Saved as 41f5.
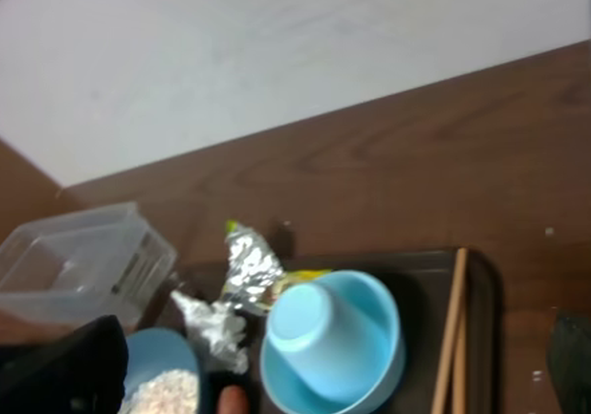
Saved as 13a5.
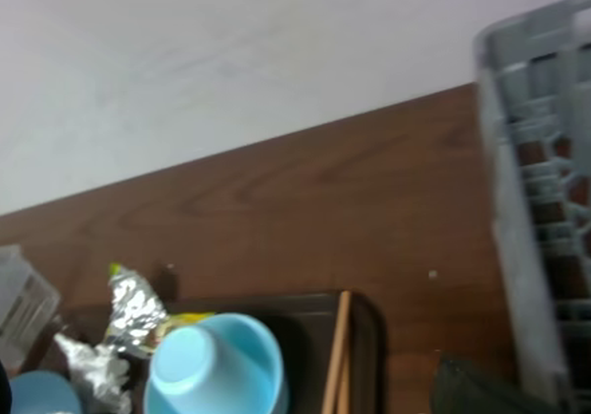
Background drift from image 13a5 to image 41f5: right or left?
right
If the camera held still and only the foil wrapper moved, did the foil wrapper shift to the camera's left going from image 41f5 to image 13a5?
yes
